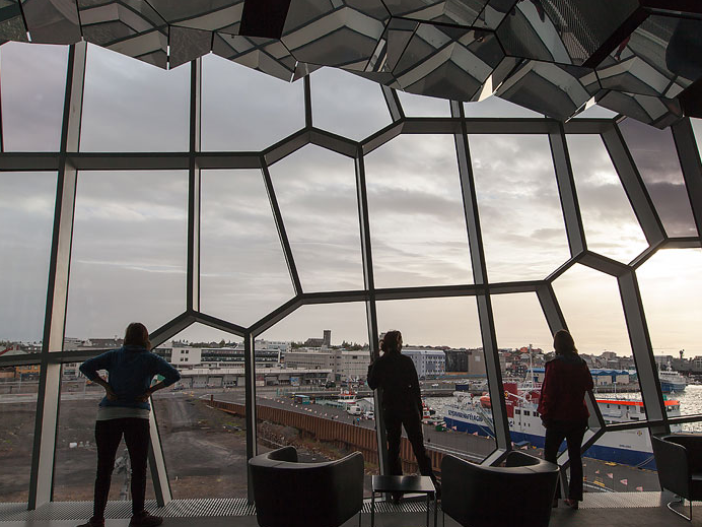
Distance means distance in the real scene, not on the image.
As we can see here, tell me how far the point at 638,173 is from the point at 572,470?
376cm

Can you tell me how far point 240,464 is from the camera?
4.95 meters

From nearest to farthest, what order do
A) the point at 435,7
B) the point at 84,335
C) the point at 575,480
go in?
the point at 435,7
the point at 575,480
the point at 84,335

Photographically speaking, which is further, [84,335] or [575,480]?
[84,335]

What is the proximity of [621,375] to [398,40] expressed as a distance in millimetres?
4358

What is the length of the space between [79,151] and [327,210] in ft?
8.51

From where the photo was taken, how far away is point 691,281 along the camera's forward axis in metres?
5.73

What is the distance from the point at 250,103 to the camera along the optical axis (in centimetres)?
581

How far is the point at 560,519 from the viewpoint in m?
3.96

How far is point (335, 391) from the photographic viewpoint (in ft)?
17.9

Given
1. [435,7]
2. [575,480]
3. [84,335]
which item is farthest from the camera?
[84,335]

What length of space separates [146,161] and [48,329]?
6.22 ft

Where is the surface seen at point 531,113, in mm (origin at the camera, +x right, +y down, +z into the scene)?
(2156, -1786, 5820)

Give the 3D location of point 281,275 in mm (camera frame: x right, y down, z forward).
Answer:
(-730, 137, 5420)

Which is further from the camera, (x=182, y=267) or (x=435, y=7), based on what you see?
(x=182, y=267)

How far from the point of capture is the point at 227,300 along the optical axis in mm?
5234

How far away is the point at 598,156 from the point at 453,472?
446 centimetres

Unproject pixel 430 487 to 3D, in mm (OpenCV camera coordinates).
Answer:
(563, 1573, 3394)

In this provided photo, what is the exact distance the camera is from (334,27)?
3.65 m

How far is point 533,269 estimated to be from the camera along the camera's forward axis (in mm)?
5511

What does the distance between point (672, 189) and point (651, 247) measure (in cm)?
86

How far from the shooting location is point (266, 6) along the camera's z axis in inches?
134

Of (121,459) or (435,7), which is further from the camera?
(121,459)
